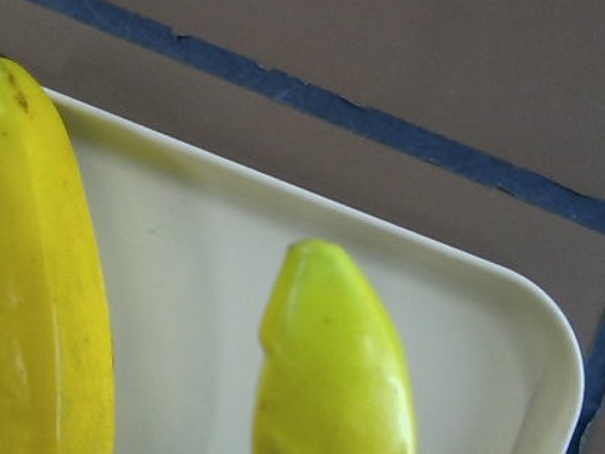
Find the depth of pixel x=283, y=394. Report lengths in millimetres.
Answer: 130
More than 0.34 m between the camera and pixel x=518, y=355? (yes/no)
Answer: No
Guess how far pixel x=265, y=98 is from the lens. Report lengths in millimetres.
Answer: 221
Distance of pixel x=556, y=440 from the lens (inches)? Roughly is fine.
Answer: 8
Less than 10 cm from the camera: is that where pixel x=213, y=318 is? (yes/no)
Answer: No
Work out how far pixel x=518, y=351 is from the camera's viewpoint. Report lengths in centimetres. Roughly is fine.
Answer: 20
